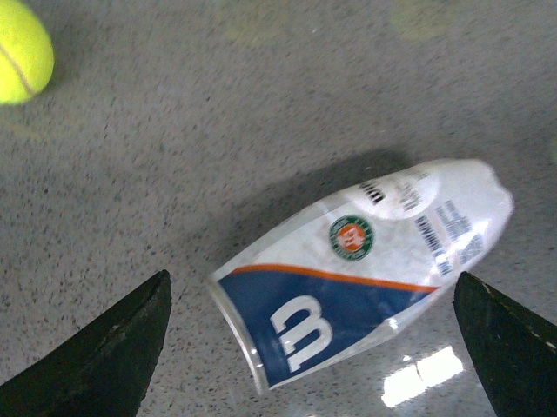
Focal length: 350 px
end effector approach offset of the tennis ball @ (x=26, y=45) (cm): 15
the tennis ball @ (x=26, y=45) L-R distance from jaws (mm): 158 left
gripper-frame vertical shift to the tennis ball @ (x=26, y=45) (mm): 54 up
